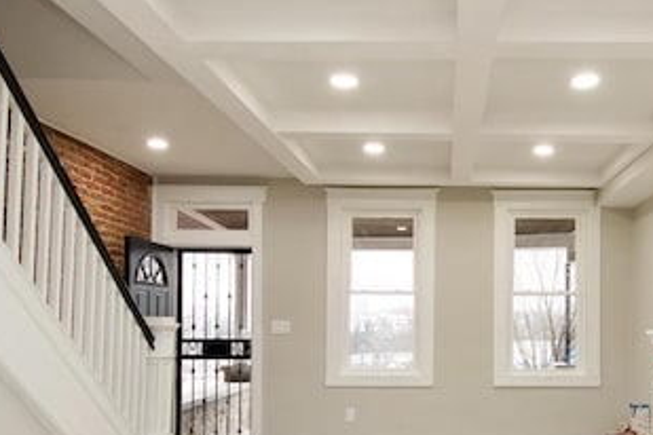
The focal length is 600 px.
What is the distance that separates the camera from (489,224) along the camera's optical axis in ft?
17.8

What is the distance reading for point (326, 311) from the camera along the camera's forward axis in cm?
553

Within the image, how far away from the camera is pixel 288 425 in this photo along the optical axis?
17.8ft

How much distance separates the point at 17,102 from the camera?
2913 millimetres

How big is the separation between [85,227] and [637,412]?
4.19 metres

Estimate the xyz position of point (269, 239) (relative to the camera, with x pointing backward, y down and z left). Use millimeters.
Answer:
(-5723, 229, 476)

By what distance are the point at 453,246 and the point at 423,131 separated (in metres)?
1.80

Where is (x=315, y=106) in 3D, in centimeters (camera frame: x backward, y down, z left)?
(-392, -67, 3)

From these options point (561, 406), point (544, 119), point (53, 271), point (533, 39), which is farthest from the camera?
point (561, 406)

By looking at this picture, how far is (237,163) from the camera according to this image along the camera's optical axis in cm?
532

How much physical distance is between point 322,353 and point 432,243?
1.42 meters

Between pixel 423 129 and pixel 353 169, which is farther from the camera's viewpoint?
pixel 353 169

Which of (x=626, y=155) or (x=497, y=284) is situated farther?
(x=497, y=284)

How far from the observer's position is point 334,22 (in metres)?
2.75

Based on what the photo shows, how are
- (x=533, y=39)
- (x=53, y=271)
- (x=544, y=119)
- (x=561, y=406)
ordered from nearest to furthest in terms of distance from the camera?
(x=533, y=39) → (x=53, y=271) → (x=544, y=119) → (x=561, y=406)

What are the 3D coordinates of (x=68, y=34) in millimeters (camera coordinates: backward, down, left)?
(-3375, -857, 1201)

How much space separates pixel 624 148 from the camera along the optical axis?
13.7 ft

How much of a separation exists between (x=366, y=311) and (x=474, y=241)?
1195 millimetres

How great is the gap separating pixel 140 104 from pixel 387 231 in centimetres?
243

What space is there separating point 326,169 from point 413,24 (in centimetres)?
277

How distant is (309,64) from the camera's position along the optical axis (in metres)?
3.28

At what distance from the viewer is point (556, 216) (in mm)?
5397

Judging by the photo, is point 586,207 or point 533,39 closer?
point 533,39
